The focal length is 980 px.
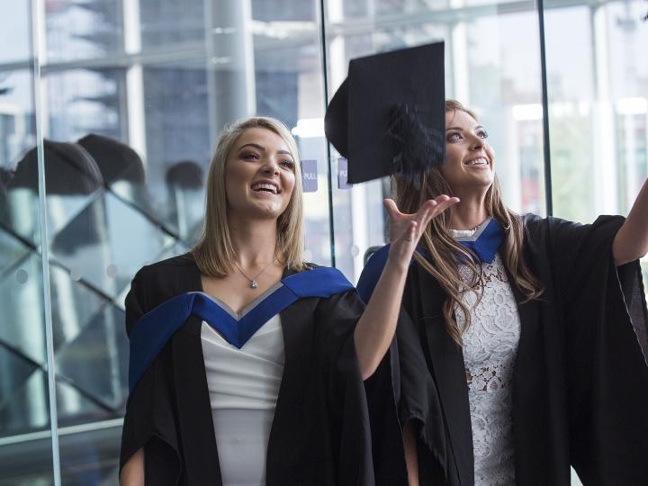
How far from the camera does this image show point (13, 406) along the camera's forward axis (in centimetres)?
405

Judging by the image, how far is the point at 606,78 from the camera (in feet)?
17.0

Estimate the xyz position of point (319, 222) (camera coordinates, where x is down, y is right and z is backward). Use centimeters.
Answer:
(-9, -2, -419)

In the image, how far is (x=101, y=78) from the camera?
4746mm

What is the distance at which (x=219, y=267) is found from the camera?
2278mm

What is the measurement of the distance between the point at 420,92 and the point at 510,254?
47 cm

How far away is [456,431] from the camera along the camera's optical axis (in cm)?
228

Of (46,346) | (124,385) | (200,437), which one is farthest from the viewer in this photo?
(124,385)

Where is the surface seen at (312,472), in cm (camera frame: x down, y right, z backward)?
(50, -2, -214)

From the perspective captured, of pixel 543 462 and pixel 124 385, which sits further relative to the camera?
pixel 124 385

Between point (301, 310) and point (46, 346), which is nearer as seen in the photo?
point (301, 310)

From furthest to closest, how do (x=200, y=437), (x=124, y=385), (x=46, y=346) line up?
(x=124, y=385)
(x=46, y=346)
(x=200, y=437)

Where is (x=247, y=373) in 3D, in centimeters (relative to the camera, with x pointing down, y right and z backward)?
(29, -17, -214)

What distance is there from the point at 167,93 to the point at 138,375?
2846 millimetres

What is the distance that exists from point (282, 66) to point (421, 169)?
2.33m

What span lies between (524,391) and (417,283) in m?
0.37

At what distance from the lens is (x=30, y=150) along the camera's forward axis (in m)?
3.95

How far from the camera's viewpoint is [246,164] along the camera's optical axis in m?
2.31

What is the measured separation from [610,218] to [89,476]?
288cm

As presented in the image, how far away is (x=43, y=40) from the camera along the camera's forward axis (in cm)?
462

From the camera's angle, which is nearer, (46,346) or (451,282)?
(451,282)

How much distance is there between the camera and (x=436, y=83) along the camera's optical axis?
2260mm

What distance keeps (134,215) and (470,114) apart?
2.68 meters
